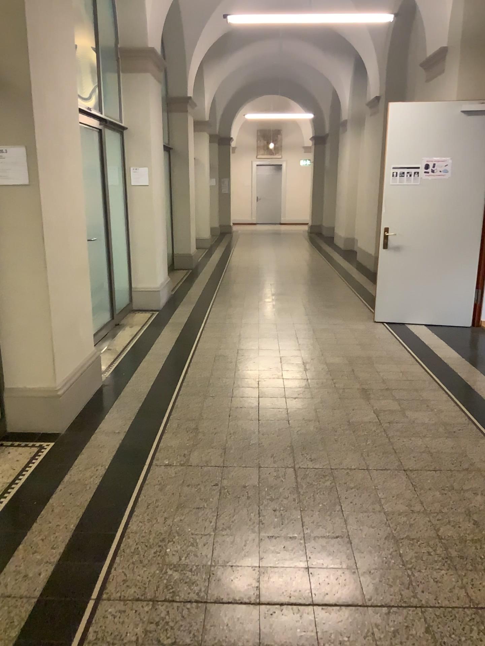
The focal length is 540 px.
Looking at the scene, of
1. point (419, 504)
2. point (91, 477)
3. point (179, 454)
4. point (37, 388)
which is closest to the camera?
point (419, 504)

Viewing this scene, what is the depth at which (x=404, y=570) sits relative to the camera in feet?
7.16

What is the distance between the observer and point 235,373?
448 cm

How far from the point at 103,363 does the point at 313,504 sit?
2.28 m

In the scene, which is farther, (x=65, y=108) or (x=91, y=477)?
(x=65, y=108)

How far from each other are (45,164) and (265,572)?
2.55 metres

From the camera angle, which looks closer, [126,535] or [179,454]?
[126,535]

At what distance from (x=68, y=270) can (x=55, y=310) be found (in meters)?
0.29

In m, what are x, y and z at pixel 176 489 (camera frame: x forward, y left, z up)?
(2.76, 0.33, -0.89)

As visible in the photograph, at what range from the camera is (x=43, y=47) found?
3074mm

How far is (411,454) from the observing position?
10.2ft

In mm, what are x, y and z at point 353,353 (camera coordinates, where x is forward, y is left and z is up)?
(4965, -1037, -346)

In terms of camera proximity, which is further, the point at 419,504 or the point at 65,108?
the point at 65,108

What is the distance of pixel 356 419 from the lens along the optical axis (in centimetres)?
360

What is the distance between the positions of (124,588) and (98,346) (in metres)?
2.70

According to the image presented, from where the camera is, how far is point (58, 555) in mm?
2262

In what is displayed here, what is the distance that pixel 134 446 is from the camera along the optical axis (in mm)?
3221

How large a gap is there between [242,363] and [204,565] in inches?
102

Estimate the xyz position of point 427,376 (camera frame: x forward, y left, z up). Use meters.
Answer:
(4.38, -1.51, -0.49)

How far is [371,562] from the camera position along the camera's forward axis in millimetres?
2227

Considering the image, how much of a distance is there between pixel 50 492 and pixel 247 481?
1009 millimetres

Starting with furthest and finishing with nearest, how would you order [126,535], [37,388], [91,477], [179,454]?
[37,388] > [179,454] > [91,477] > [126,535]

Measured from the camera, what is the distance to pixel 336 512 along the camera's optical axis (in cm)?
257
